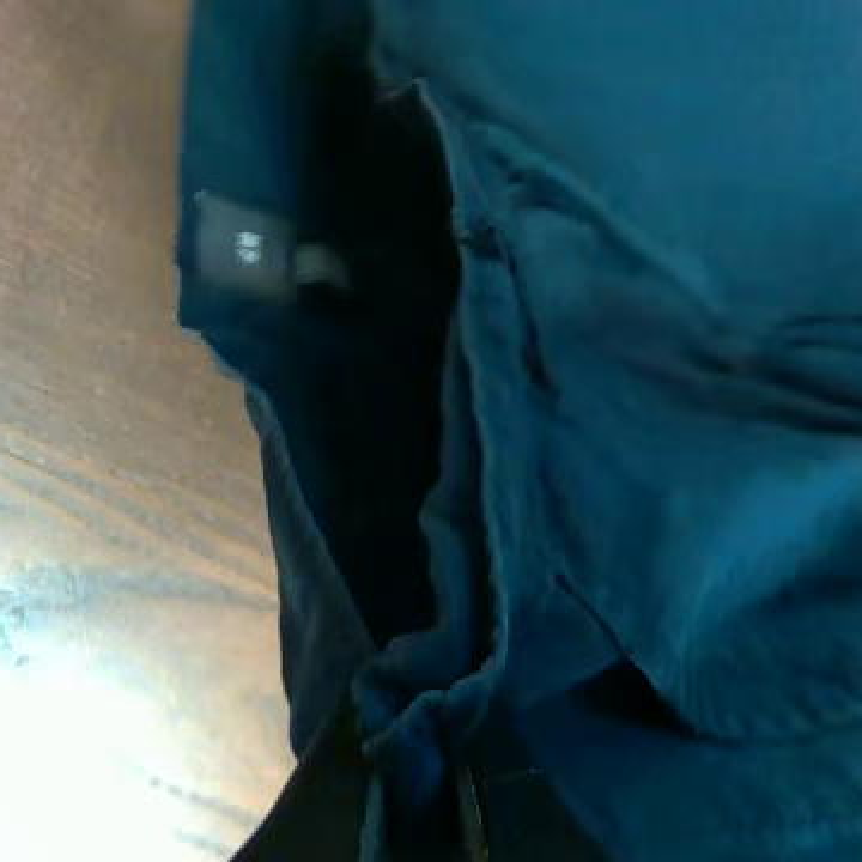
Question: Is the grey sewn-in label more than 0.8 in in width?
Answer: yep

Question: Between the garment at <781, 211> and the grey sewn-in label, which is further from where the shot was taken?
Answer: the garment

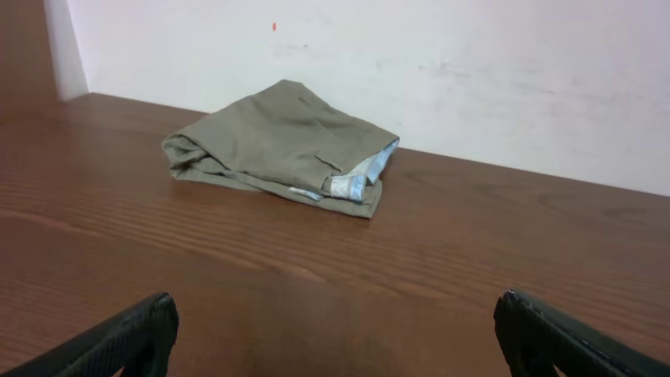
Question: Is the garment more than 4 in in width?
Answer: yep

